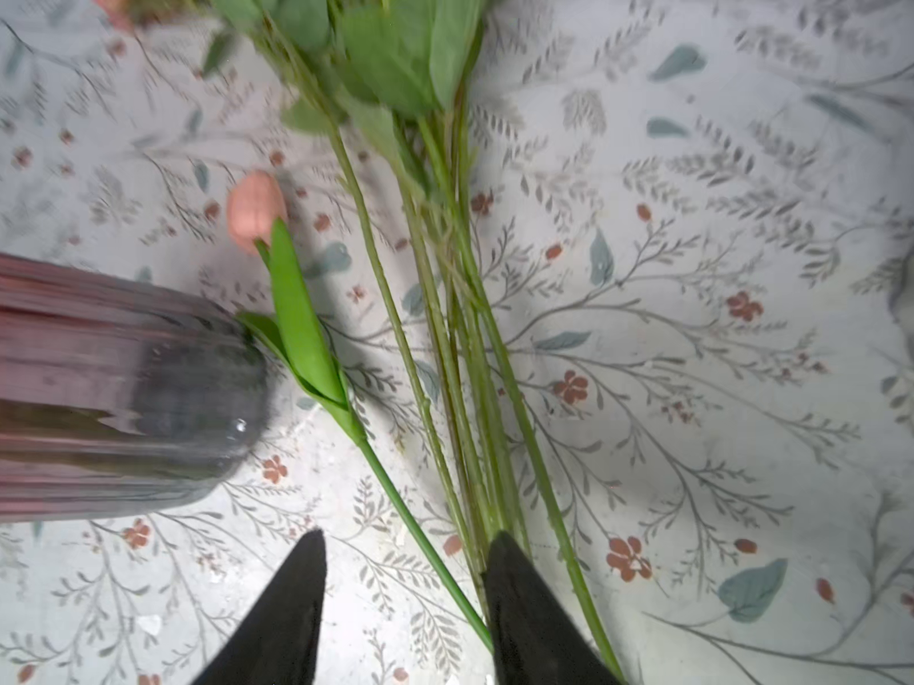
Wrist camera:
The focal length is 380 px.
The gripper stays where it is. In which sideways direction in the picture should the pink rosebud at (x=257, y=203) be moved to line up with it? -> right
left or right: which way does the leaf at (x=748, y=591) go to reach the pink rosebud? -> left
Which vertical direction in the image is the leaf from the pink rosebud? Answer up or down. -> down
